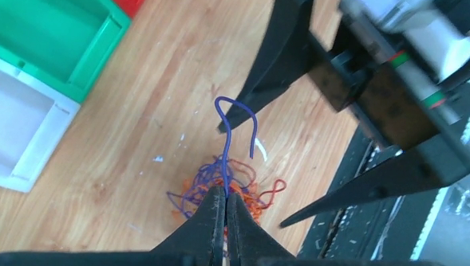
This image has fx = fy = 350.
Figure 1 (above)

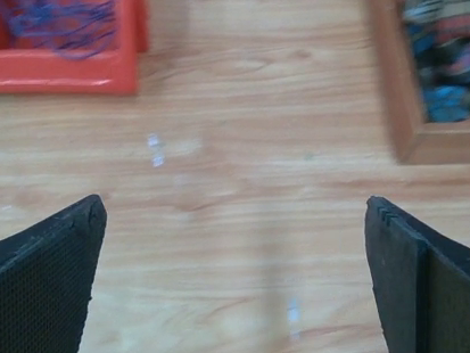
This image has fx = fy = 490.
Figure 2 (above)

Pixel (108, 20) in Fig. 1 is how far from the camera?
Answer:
407mm
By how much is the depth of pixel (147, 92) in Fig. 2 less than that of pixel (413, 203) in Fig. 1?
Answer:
130mm
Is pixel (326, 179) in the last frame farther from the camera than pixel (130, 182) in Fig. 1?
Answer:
no
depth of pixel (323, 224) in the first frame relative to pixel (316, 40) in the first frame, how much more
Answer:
276mm
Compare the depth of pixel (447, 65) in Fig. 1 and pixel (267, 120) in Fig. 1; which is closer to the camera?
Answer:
pixel (447, 65) in Fig. 1
